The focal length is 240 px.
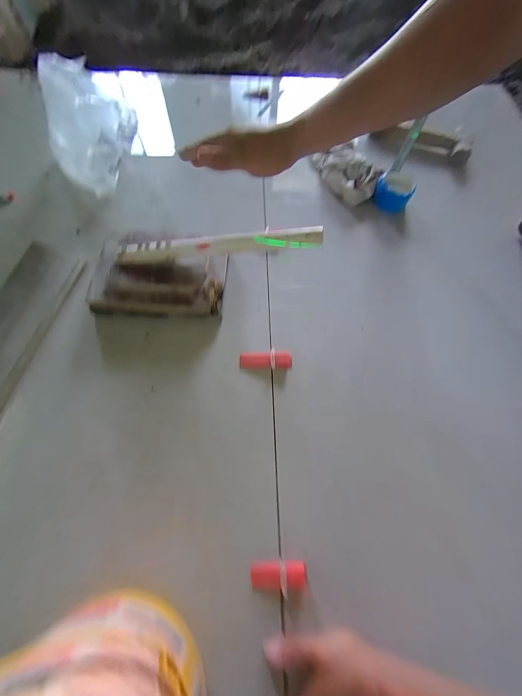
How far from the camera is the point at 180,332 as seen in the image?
41.2 cm

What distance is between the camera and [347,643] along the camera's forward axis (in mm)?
268

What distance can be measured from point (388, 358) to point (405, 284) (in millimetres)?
169

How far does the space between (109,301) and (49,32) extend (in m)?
1.156

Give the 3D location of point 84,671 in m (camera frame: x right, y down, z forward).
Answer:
(-0.136, 0.249, 0.188)

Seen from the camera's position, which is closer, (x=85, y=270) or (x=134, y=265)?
(x=134, y=265)

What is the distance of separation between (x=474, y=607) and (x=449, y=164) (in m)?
0.858

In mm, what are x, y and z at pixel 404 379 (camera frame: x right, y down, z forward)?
(328, 73, 556)

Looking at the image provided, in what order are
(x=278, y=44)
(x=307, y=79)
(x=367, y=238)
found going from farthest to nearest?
(x=278, y=44) → (x=307, y=79) → (x=367, y=238)

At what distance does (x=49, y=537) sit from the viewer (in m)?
0.301

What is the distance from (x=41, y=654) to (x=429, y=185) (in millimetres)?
924

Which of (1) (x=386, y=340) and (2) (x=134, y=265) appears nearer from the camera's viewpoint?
(2) (x=134, y=265)

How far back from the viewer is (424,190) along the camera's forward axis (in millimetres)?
569

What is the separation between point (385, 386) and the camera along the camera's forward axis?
1.857ft

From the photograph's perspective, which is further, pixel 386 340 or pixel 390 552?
pixel 386 340

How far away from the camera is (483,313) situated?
0.506 meters

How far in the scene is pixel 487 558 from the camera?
361mm

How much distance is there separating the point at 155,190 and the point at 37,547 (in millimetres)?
680

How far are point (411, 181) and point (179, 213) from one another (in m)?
0.561

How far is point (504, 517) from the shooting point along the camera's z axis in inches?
15.43

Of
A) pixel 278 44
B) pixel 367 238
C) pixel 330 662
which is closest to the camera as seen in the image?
pixel 330 662

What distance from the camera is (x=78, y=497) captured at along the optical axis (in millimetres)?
324

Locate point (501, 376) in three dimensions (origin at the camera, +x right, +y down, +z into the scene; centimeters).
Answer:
(47.8, 5.6, 48.5)
